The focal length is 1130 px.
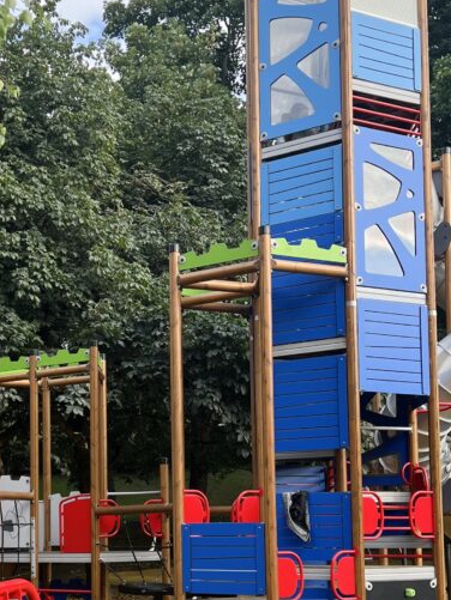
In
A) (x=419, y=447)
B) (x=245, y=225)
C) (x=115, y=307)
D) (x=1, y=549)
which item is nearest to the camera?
(x=419, y=447)

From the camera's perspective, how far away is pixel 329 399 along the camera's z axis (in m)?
8.70

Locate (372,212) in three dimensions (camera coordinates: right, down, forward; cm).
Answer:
(113, -67, 887)

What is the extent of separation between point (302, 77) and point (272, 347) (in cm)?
220

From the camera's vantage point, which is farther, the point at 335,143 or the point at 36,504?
the point at 36,504

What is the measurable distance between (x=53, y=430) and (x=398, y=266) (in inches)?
419

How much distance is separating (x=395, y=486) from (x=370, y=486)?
251 millimetres

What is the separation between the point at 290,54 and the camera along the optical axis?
30.6ft

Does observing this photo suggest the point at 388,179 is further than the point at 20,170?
No

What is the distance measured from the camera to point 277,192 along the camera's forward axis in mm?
9308

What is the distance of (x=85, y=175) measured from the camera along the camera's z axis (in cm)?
1834

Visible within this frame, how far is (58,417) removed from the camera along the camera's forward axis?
17.8 meters

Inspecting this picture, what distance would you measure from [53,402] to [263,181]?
8144mm

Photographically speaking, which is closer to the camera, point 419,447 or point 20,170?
point 419,447

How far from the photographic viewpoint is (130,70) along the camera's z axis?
80.3ft

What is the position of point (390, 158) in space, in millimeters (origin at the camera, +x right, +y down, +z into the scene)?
(1290, -1108, 9079)

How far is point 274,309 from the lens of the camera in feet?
30.1

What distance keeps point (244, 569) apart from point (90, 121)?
11884 millimetres

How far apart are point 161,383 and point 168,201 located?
4.31 meters

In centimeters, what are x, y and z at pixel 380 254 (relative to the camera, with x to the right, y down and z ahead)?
(119, -35, 883)

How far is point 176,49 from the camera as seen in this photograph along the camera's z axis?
2659cm

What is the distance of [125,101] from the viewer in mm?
22461

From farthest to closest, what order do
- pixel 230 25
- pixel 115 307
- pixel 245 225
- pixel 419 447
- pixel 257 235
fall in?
pixel 230 25, pixel 245 225, pixel 115 307, pixel 419 447, pixel 257 235
